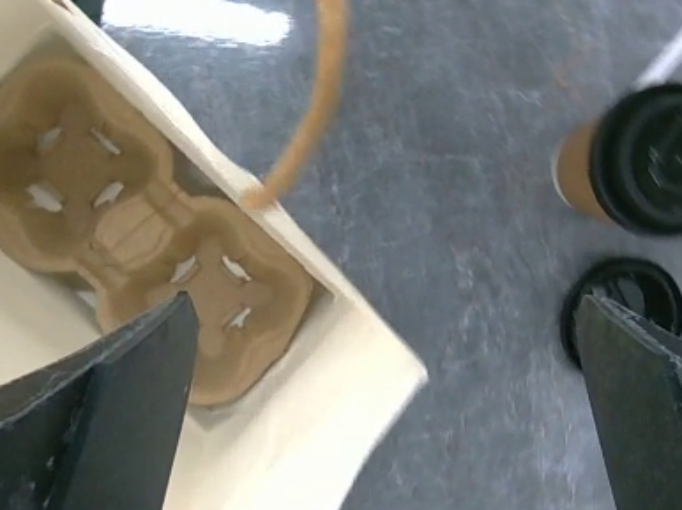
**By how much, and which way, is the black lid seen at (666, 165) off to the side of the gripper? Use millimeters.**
For the fingers to line up with the black lid seen at (666, 165), the hand should shift 151 millimeters right.

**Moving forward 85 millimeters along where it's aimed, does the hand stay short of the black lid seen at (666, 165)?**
Yes

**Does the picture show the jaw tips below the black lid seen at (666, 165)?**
Yes.

